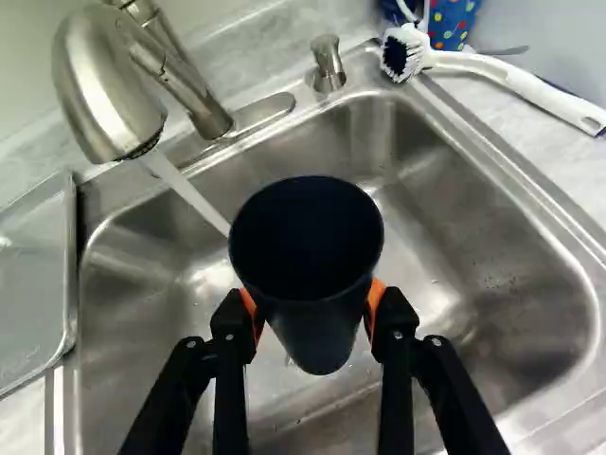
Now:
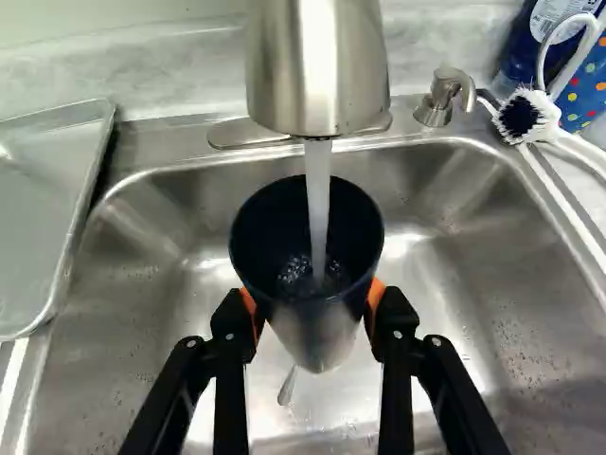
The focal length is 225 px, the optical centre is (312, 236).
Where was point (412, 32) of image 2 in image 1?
[282, 17]
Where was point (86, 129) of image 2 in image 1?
[56, 199]
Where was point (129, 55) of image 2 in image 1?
[64, 129]
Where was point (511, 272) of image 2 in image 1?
[440, 192]
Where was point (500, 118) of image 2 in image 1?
[384, 62]
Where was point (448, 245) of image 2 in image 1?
[395, 189]
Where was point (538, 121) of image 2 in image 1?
[408, 53]
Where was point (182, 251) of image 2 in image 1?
[173, 271]
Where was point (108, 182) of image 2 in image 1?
[86, 234]
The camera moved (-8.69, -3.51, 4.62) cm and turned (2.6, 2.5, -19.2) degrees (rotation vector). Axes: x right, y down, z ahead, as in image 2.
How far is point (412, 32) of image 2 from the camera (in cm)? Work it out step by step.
Match in image 1: (282, 17)
Lens distortion: small
Without the rotation = (282, 17) rotated by (-2.6, -2.5, 19.2) degrees = (343, 37)
Disparity in x = 343 - 412 = -69 px
Pixels from centre = 343 - 312 = 31 px
Depth = (focal length * move right - pixels from centre * move ahead) / disparity = (225 * (-8.69) - 31 * 4.62) / (-69) = (-1955.25 - 143.22) / (-69) = -2098.47 / (-69) = 30.4 cm
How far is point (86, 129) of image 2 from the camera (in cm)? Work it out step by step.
Match in image 1: (56, 199)
Lens distortion: too large to triangulate
Depth by eye ~ 31.8 cm
